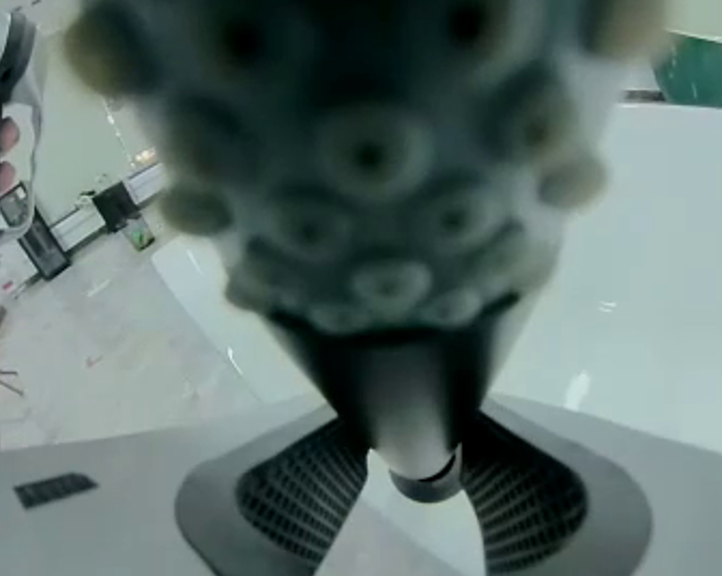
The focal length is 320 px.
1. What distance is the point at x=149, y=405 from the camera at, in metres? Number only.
1.309
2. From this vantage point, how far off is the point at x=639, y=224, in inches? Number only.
20.9
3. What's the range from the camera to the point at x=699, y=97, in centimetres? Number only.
128.7
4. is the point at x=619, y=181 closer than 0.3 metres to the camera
No.
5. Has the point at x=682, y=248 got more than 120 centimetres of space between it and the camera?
No.
